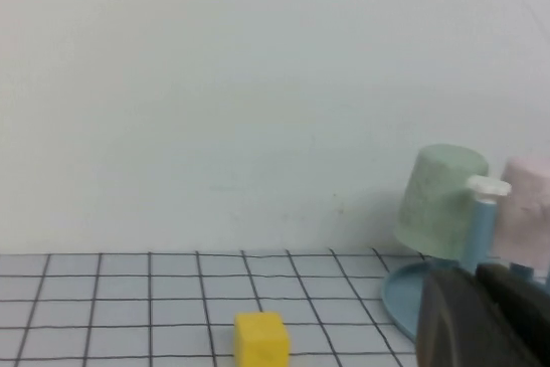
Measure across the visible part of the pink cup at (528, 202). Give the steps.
Physical span ≈ 8.8 cm
Edges: (523, 265), (533, 159)
Span in pixels = √((533 - 523)² + (265 - 159)²) = 106 px
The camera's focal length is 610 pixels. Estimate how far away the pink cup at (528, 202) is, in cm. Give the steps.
Depth = focal length · physical span / span in pixels = 610 · 8.8 / 106 = 50.6 cm
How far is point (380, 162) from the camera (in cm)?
64.1
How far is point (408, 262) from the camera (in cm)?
65.3
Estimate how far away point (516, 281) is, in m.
0.103
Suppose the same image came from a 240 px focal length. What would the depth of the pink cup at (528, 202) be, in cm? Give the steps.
Depth = focal length · physical span / span in pixels = 240 · 8.8 / 106 = 19.9 cm
